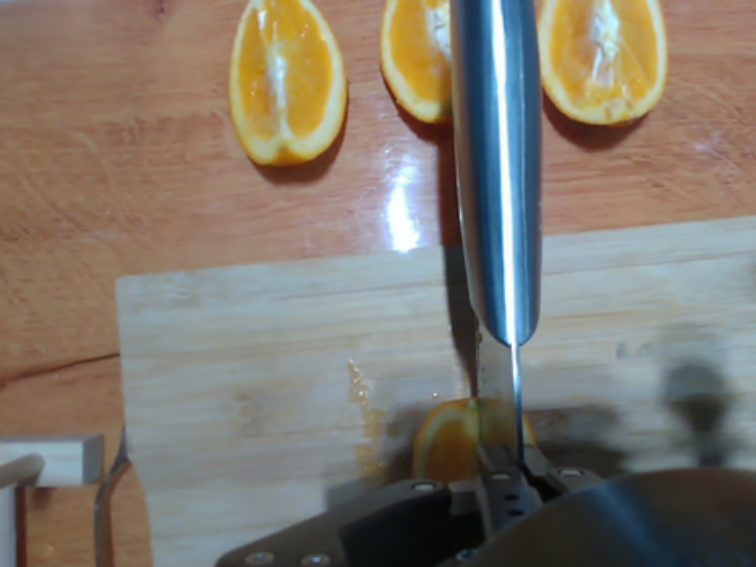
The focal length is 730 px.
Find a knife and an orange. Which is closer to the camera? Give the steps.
Knife: pixel (497, 98), depth ≈ 20.0 cm
Orange: pixel (288, 91), depth ≈ 29.9 cm
Depths: 20.0 < 29.9
Answer: knife
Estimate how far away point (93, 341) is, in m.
0.334
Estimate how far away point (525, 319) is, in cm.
20.0
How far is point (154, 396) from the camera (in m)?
0.315
